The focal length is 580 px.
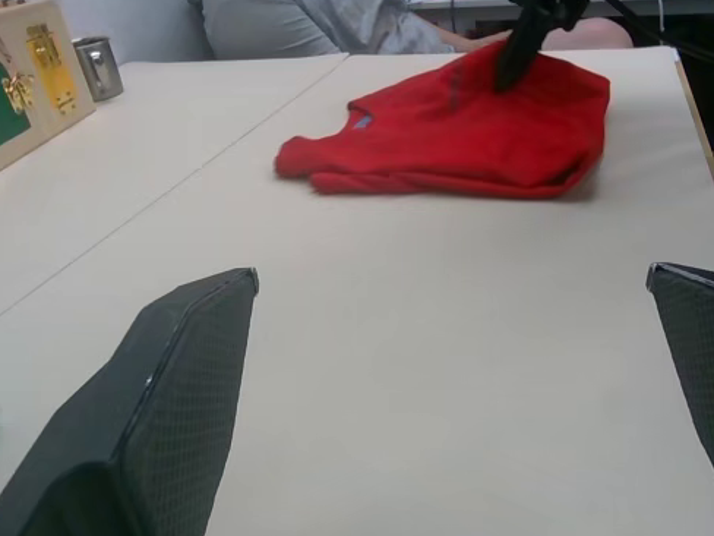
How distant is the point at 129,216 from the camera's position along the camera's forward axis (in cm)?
44.9

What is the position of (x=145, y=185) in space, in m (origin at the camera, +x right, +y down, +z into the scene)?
(-0.182, -0.072, 0.502)

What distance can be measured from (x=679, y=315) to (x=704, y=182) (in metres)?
0.336

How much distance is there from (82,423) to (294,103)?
61.4 centimetres

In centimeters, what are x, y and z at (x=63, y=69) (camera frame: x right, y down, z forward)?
(-30.0, -20.3, 59.0)

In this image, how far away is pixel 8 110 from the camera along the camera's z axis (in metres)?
0.528

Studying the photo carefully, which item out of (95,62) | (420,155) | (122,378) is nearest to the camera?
(122,378)

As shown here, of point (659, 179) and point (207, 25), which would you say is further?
point (207, 25)

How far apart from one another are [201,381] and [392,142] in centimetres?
39.8

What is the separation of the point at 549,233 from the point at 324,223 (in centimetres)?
14.6

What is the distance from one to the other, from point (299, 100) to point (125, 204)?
25.8 centimetres

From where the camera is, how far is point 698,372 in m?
0.084

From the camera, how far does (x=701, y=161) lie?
1.276 feet

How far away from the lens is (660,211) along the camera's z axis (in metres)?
0.344

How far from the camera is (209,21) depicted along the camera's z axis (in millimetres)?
914

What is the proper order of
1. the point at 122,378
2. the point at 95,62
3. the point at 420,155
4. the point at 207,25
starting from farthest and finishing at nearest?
the point at 207,25, the point at 95,62, the point at 420,155, the point at 122,378

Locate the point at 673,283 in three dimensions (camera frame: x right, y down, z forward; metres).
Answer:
(0.051, 0.003, 0.091)

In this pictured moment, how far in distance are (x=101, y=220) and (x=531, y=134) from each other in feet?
1.102

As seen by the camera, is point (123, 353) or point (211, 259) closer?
point (123, 353)

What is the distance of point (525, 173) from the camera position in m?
0.388

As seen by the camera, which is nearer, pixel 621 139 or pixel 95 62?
pixel 621 139

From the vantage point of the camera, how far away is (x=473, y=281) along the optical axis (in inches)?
12.04

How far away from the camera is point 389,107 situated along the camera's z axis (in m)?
0.507
